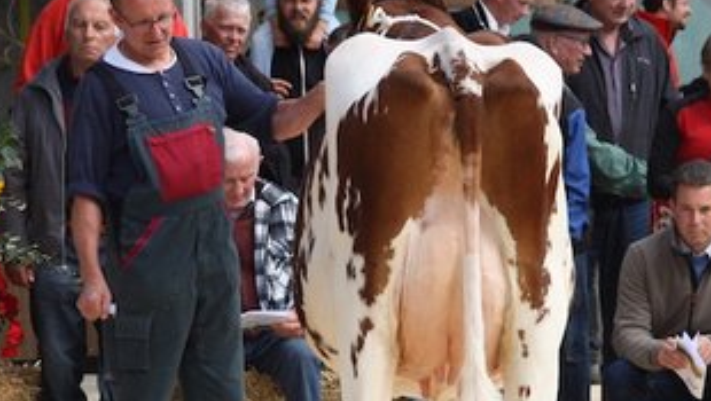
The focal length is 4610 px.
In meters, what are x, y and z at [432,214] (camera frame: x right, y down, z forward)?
(0.22, 0.04, 13.34)

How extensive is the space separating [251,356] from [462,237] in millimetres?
5316

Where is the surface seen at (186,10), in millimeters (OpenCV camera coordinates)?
(-904, -1021, 24775)

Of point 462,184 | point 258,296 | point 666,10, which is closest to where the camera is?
point 462,184

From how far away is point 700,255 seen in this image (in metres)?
18.5

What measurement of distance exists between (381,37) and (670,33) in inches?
512

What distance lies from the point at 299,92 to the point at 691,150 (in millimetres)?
2187

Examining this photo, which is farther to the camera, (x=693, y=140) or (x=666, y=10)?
(x=666, y=10)

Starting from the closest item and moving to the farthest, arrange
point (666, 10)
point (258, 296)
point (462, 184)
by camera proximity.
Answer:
point (462, 184)
point (258, 296)
point (666, 10)

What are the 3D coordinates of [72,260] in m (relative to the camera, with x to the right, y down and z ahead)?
(-1.21, 0.26, 19.77)

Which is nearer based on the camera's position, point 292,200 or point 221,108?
point 221,108

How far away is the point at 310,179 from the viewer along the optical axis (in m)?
14.3

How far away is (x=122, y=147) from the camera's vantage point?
14.9 metres

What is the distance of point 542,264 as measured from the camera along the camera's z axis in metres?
13.5

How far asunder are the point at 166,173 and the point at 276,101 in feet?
2.14

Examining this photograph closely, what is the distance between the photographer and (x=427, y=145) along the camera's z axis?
1327 centimetres

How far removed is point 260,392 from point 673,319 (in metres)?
1.69

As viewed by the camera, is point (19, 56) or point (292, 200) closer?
point (292, 200)

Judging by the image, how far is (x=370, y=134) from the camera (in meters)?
13.4

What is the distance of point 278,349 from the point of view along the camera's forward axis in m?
18.4

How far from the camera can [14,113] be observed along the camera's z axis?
19880mm

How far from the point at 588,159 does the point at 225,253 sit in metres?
5.32

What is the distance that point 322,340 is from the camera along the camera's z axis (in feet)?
47.9
